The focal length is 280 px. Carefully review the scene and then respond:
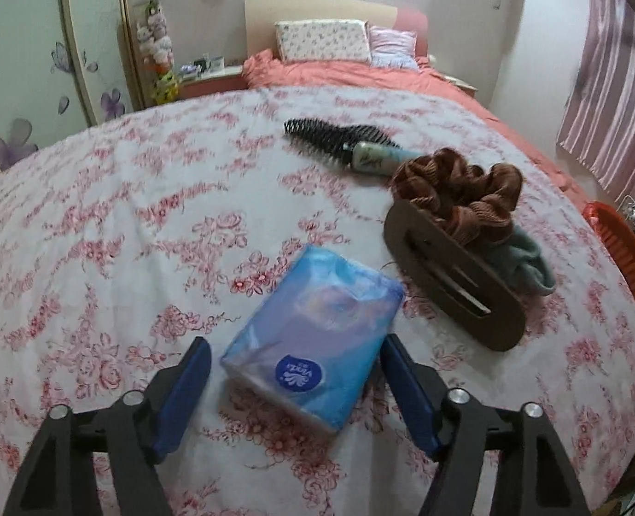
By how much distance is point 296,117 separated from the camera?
290 millimetres

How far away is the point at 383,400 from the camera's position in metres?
0.11

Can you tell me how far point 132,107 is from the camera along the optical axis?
153.0 centimetres

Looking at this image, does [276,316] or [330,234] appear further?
[330,234]

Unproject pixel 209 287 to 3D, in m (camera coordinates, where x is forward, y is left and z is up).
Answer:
(0.141, 0.057, -0.015)

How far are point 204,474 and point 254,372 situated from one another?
0.05 metres

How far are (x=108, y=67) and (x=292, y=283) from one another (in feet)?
6.51

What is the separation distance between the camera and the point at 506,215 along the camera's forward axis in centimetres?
14.5

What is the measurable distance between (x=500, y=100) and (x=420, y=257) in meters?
3.36

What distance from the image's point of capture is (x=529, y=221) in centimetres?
20.8

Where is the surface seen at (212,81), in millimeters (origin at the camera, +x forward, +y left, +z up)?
(1509, 667, 1175)

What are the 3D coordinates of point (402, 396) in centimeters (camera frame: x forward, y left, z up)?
(8.8, -3.1, -4.8)

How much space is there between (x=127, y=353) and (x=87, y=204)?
6.36 inches

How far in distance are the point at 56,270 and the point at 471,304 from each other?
265 millimetres

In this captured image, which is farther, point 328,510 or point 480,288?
point 480,288

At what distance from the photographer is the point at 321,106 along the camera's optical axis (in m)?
0.32

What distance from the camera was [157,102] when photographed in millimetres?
1606

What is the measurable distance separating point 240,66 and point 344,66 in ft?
2.40

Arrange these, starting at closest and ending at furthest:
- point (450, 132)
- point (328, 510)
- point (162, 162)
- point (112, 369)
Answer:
point (328, 510)
point (112, 369)
point (162, 162)
point (450, 132)

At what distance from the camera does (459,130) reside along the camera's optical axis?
0.33 meters

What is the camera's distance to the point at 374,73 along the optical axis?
1515 mm

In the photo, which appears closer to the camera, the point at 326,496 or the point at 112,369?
the point at 326,496

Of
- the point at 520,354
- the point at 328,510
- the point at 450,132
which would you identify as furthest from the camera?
the point at 450,132
